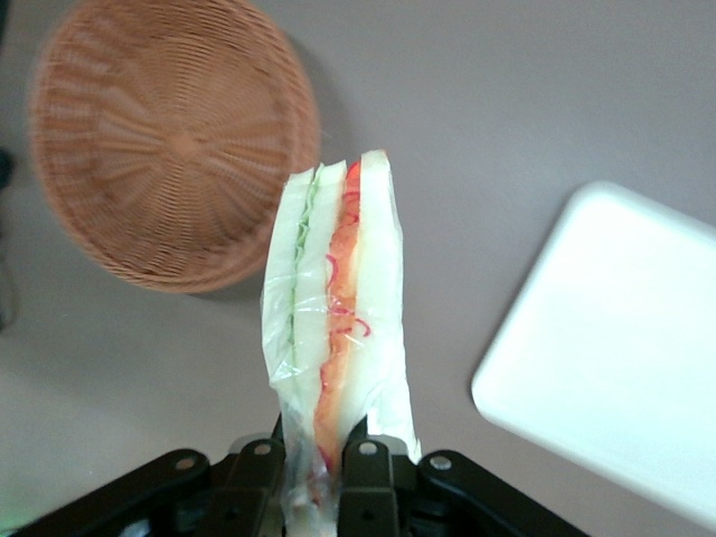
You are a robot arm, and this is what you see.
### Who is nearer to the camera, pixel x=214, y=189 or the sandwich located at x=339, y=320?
the sandwich located at x=339, y=320

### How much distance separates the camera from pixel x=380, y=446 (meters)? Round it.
0.12 m

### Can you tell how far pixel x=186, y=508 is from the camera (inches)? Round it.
4 in

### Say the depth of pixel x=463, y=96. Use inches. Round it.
17 in

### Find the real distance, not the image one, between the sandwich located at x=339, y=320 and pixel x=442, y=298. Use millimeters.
342 mm

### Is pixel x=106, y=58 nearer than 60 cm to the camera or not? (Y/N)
Y

